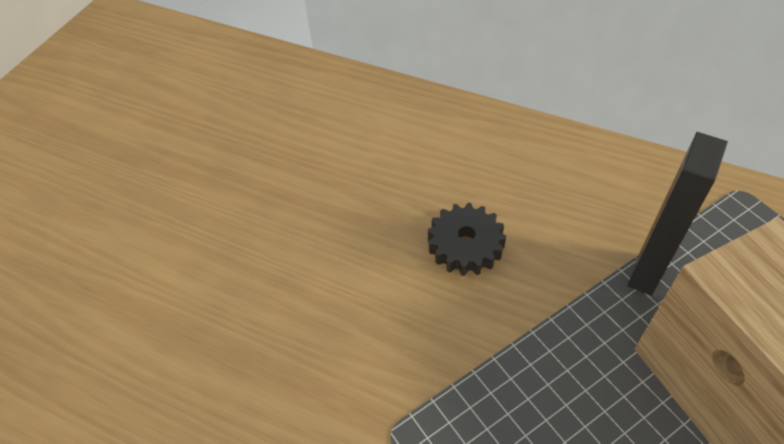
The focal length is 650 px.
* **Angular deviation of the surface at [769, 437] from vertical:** 0 deg
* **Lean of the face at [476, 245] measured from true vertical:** 90 deg
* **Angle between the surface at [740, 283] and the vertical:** 90 deg
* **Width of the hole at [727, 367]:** 1.7 cm
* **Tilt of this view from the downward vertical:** 37 deg
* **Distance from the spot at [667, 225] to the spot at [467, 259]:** 10.9 cm
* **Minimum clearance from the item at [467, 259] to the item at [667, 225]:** 7.2 cm
